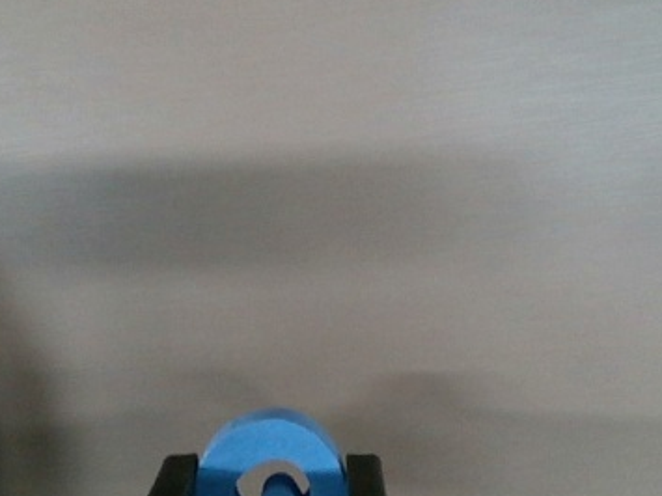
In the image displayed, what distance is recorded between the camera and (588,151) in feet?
0.584

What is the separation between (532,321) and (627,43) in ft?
0.236

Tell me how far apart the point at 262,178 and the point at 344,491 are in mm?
82

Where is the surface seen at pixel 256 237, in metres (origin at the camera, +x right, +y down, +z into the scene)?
(-0.020, -0.003, 0.190)

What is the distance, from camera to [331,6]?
0.180 m

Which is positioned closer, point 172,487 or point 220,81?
point 172,487

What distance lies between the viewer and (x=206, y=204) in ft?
0.623

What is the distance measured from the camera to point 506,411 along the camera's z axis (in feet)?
0.617

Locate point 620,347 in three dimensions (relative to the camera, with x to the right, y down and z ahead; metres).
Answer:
(0.073, 0.025, 0.183)

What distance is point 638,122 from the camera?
0.576ft

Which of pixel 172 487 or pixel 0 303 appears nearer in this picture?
pixel 172 487

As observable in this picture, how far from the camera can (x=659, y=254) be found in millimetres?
179

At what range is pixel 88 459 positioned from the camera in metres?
0.203

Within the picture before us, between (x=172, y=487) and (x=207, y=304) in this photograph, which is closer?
(x=172, y=487)

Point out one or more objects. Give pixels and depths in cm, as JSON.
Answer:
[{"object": "blue letter", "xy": [271, 489], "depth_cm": 14.7}]

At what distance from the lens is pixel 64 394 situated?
201mm

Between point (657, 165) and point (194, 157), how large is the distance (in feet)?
0.381

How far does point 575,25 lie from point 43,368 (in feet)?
0.548
